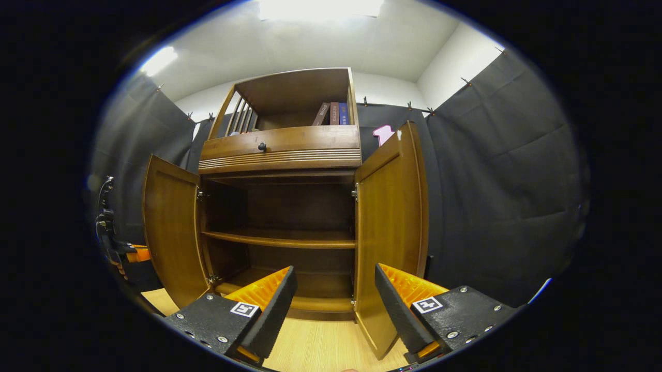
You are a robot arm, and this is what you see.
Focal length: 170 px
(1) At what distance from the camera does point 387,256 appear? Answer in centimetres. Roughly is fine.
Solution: 23 centimetres or so.
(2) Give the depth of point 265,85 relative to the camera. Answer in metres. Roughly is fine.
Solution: Estimated at 0.65 metres.
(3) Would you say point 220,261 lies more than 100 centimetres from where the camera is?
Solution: nope
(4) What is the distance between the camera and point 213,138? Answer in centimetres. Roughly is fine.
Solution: The camera is 51 centimetres from point 213,138.
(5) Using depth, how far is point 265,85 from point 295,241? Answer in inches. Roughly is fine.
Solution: Close to 33 inches.
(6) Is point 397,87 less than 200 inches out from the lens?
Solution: yep
